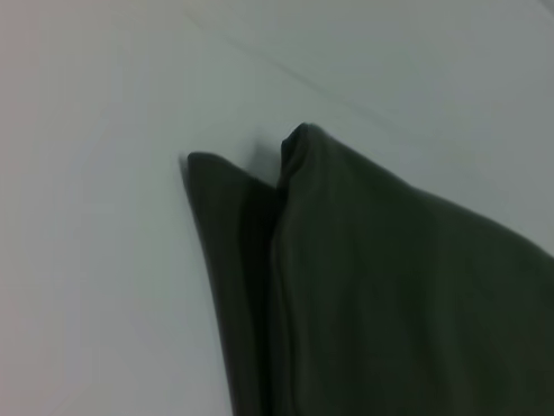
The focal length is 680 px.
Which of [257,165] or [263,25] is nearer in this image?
[257,165]

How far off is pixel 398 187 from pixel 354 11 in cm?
18.8

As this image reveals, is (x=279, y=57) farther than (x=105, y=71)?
Yes

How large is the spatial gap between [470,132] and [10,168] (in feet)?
1.325

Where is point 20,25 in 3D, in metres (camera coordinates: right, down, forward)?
(-0.099, -0.070, 0.264)

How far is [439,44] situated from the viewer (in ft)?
2.042

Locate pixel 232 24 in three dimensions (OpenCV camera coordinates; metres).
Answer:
(-0.025, -0.101, 0.382)

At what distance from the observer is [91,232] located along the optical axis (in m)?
0.228

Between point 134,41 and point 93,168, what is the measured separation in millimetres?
88

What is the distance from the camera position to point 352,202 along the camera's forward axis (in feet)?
1.157

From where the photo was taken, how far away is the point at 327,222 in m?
0.324

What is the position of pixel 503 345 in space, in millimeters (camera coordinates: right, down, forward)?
(122, 74, 374)

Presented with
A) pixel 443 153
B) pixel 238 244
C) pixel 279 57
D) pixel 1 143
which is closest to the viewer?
pixel 1 143

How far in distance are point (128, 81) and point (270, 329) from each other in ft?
0.396

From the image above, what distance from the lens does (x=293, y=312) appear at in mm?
264

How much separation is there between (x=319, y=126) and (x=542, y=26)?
2.420 ft

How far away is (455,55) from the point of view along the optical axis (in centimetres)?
63.7

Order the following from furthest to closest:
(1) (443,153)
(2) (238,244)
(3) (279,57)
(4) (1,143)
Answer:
(1) (443,153) > (3) (279,57) > (2) (238,244) > (4) (1,143)

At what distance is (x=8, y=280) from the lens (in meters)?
0.196

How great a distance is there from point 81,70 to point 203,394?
0.453ft

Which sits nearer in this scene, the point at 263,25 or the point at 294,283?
the point at 294,283

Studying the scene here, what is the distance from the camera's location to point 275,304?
0.863 ft

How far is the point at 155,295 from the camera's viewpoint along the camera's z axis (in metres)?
0.231
